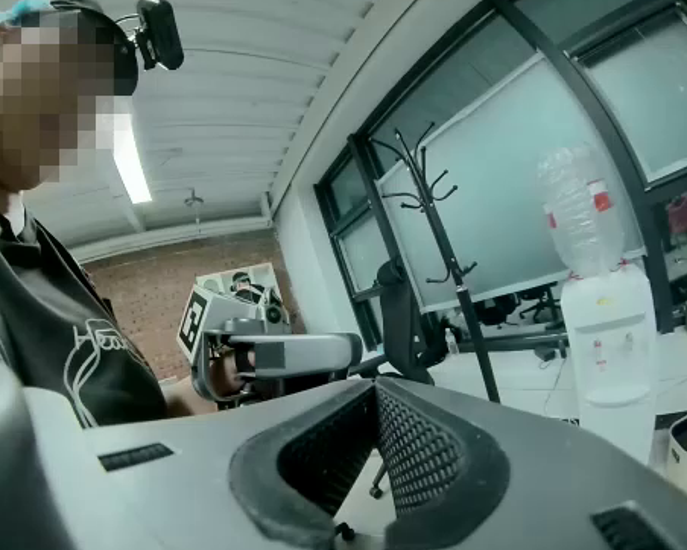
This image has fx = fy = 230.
Tell me the distance from the viewpoint to the spot at pixel x=470, y=126. Tell me briefly. 3.9 feet, roughly.
What depth would a depth sensor at the camera report for the spot at pixel x=432, y=91? Answer in a sentence. Its depth is about 4.5 feet.
Order the spot at pixel x=464, y=254 and the spot at pixel x=508, y=307 by distance to the camera: which is closest? Tell me briefly. Going with the spot at pixel x=464, y=254.
How far does the spot at pixel x=468, y=316 lie from the point of view of this shot? Answer in a sentence. It's about 2.7 feet away.
Ranking the spot at pixel x=175, y=278 and the spot at pixel x=254, y=102 by distance from the camera, which comes out farther? Answer in a sentence. The spot at pixel x=175, y=278 is farther.
How far is the spot at pixel x=470, y=126 located from the spot at pixel x=432, y=91? Tell me briefly. Looks like 1.7 feet.
